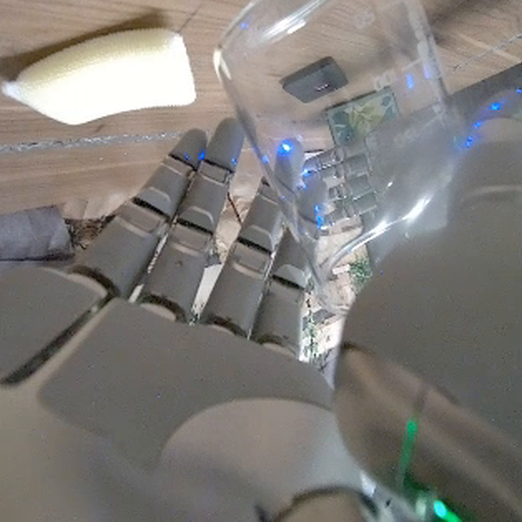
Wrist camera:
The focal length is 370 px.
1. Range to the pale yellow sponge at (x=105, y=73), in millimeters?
Around 217 mm.
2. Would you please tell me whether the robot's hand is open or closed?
Open, with fingers extended
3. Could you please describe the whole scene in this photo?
A grey robotic hand with jointed fingers is spread out over a wooden surface, next to a clear, see-through container. A pale yellow object lies near the top left, and a small dark object can be seen through the clear container. Small blue and green lights or reflections appear on the right side.
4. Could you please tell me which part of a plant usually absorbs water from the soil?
The roots
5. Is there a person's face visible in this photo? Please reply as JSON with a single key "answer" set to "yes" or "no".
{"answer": "no"}
